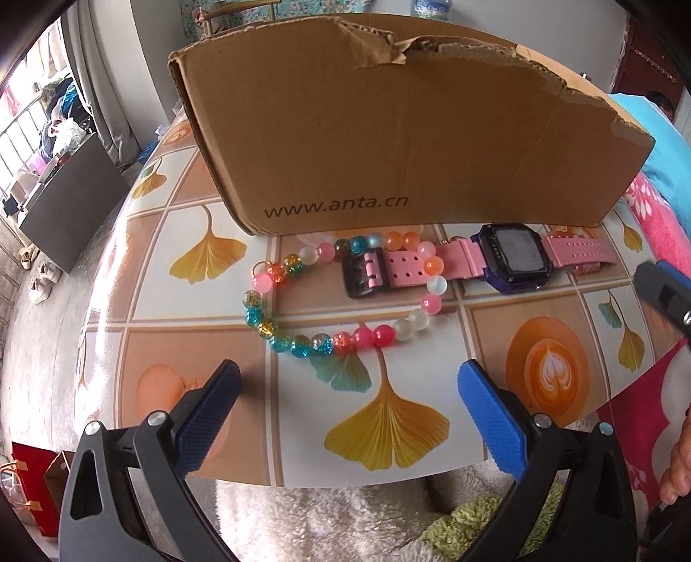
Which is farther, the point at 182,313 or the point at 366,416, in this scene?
the point at 182,313

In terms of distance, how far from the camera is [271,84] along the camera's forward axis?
0.082 metres

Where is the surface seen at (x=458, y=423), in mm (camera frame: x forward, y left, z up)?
(117, -58, -68)

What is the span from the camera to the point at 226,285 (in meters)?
0.153

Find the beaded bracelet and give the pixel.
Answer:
(337, 342)

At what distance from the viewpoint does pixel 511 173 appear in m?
0.130

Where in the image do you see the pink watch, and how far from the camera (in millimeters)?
(514, 260), 143 millimeters

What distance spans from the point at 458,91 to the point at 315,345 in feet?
0.460

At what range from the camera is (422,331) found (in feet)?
0.460

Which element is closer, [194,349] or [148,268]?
[194,349]

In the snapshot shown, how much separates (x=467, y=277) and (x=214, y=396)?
0.477ft

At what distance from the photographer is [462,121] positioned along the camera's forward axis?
0.334 ft

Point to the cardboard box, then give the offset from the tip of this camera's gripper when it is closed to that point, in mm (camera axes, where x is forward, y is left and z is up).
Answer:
[389,130], offset (-22, -21, 111)

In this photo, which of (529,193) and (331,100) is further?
(529,193)

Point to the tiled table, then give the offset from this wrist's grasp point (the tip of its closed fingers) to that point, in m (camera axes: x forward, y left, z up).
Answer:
(190, 311), offset (0.015, 0.097, 0.022)

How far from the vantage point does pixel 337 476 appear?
0.107m

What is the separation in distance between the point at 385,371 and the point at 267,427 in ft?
0.220

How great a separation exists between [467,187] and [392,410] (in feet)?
0.442

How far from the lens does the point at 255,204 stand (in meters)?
0.143

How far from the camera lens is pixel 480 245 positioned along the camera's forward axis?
153mm

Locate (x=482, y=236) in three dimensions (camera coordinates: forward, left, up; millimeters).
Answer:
(152, -87, 35)
